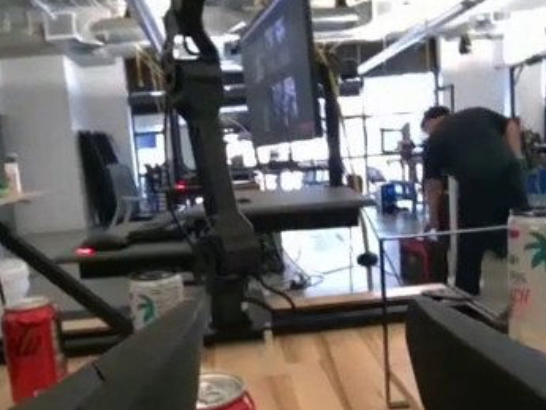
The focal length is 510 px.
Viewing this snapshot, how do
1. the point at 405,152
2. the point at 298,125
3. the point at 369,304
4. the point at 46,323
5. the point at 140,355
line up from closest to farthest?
the point at 140,355, the point at 46,323, the point at 369,304, the point at 298,125, the point at 405,152

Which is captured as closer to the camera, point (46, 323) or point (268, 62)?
point (46, 323)

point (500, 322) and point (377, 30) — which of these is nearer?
point (500, 322)

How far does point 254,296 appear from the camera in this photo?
840mm

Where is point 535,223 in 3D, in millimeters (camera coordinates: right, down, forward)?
(230, 17, 452)

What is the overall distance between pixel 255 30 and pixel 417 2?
4185mm

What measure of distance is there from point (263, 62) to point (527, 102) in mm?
4819

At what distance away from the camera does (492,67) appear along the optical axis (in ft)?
17.61

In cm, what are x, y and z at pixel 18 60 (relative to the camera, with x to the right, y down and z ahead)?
(-257.9, -145.4, 518.4)

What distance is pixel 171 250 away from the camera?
123.9cm

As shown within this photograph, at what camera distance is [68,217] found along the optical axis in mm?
5211

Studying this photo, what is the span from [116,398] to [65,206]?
5562 millimetres

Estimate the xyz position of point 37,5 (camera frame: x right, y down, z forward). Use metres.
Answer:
(-1.991, -1.680, 4.347)

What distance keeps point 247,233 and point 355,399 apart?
0.30m

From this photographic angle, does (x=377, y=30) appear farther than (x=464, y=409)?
Yes

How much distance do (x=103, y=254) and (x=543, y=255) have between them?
101.8cm

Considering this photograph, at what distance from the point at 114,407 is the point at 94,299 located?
2.370 feet

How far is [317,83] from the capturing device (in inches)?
44.74

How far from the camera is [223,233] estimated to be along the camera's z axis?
29.34 inches

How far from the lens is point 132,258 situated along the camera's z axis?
121.5cm

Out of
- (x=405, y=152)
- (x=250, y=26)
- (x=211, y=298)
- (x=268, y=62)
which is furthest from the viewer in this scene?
(x=405, y=152)

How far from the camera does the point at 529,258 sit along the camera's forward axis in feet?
1.50

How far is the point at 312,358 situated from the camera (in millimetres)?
662
